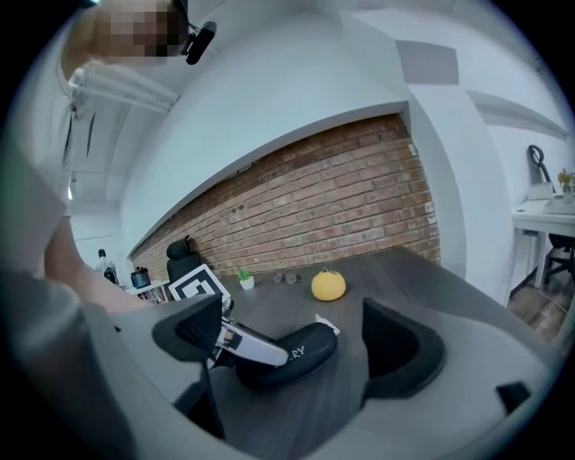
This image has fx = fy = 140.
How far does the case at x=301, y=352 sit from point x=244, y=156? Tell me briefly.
About 0.810 metres.
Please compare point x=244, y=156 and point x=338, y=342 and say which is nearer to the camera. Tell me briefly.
Point x=338, y=342, it seems.
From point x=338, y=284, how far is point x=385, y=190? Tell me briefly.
That's roughly 0.528 metres.
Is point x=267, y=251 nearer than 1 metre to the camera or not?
yes
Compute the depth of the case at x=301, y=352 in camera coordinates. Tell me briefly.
It's 0.156 metres away.
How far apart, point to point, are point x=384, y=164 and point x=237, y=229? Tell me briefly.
Just about 0.934 metres.
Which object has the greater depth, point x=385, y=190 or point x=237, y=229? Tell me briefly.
Point x=237, y=229, it's more distant.
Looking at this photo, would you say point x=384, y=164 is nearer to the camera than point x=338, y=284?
no
